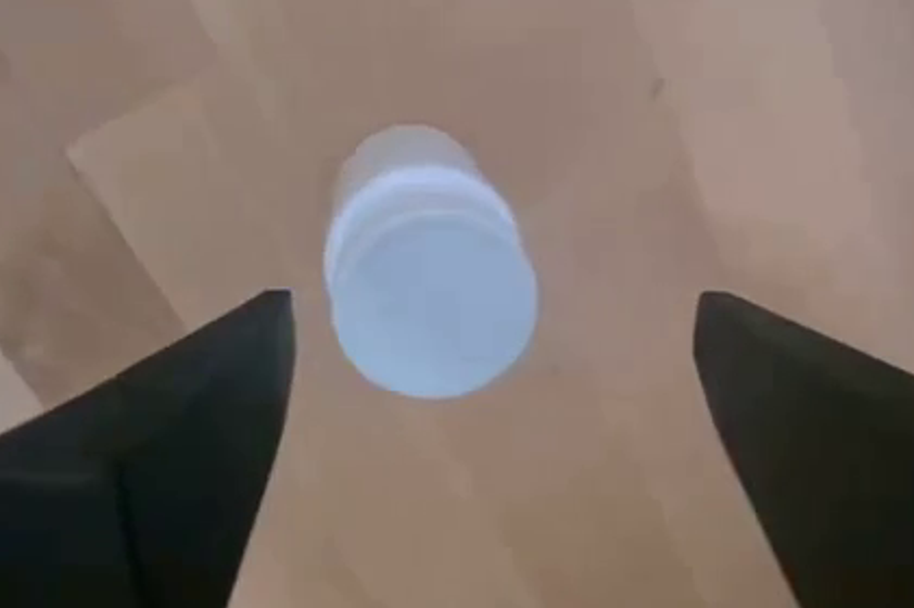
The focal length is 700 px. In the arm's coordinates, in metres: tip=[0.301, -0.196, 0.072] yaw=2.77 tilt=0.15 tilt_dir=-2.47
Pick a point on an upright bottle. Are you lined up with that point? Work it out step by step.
Upright bottle: pixel (430, 279)
Spot straight below the gripper: (480, 316)
Offset right in the picture ≈ -0.008 m
Offset up in the picture ≈ 0.008 m
Picture right, in the arm's axes = (cos(yaw), sin(yaw)) = (cos(2.77), sin(2.77)) = (-0.932, 0.363)
Picture up, in the arm's axes = (-sin(yaw), cos(yaw)) = (-0.363, -0.932)
Move = offset right · picture right + offset up · picture up = -0.008 · (-0.932, 0.363) + 0.008 · (-0.363, -0.932) = (0.005, -0.010) m
Target = tip + move = (0.301, -0.196) + (0.005, -0.010) = (0.306, -0.206) m
Distance to move = √(0.005² + (-0.010)²) = 0.011 m
Lined up (within 0.02 m)? 0.011 < 0.02, so yes
